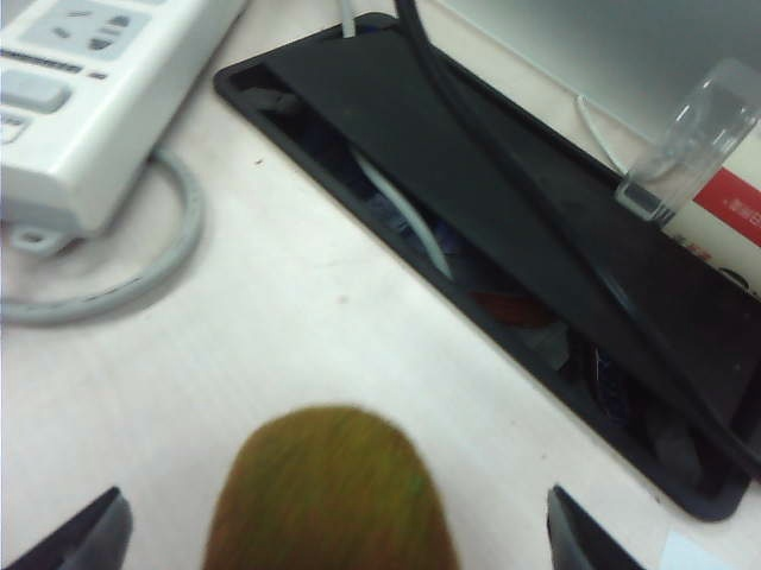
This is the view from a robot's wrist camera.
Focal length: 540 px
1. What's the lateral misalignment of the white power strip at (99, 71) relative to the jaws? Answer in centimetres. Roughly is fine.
Left by 9 cm
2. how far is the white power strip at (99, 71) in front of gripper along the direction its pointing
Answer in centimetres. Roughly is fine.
13 cm
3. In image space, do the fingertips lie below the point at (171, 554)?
No
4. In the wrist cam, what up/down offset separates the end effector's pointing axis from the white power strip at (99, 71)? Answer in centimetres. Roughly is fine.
Up by 5 cm
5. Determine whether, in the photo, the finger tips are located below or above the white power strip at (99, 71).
Below
